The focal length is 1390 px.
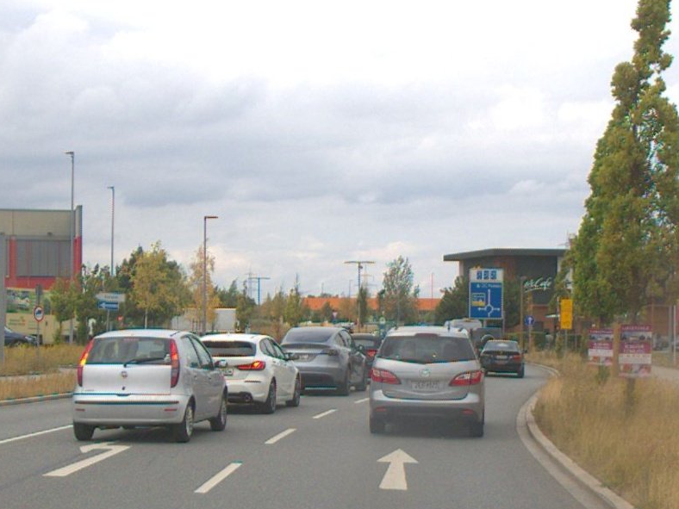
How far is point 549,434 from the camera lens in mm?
20602

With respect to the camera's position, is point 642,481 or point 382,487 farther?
point 382,487

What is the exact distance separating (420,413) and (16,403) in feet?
41.3

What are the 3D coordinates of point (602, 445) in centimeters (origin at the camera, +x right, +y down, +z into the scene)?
(320, 223, 1712)

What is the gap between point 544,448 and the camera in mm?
19288

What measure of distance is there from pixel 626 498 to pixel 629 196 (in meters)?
11.2

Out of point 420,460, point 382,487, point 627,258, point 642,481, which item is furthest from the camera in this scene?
point 627,258

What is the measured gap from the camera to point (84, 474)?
14387mm

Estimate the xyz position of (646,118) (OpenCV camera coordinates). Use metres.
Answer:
(5.04, -2.13, 23.40)

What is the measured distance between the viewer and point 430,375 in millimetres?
20381

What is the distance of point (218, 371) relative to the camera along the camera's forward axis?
20.7 meters

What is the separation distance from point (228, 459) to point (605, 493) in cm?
501

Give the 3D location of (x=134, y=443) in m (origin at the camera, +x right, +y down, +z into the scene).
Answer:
(-2.75, 2.41, 18.47)

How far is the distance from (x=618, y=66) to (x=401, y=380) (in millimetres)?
6838

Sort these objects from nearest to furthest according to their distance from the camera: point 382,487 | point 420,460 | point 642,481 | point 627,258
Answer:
point 642,481 → point 382,487 → point 420,460 → point 627,258

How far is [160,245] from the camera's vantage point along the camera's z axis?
2614 inches

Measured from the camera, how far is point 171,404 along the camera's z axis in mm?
18266

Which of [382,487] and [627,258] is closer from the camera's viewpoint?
[382,487]

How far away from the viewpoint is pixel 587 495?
44.8ft

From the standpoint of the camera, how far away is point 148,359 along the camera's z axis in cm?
1840

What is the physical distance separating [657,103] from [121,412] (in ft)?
34.1

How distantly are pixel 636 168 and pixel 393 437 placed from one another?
259 inches
